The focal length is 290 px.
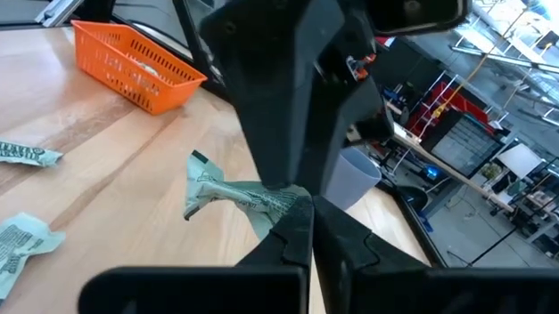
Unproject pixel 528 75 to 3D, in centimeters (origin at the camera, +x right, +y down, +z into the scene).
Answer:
(370.6, -122.1, 424.5)

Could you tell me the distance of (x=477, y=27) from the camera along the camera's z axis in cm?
422.2

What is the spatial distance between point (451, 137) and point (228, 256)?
8.068ft

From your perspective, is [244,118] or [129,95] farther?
[129,95]

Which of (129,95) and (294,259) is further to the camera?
(129,95)

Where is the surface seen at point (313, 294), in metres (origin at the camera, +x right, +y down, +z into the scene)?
(0.034, 0.141, 0.292)

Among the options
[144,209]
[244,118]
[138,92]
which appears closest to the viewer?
[244,118]

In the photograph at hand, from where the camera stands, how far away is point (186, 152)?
0.371 metres

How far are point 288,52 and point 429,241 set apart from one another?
0.534m

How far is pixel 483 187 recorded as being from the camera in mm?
2465

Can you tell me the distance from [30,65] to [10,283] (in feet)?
0.937

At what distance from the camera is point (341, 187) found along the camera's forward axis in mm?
388

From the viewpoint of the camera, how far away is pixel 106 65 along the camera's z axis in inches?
14.77

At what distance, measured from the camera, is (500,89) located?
4540mm

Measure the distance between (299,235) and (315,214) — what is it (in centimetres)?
1.8

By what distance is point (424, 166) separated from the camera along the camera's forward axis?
444.6cm

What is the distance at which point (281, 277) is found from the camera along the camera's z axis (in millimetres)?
35
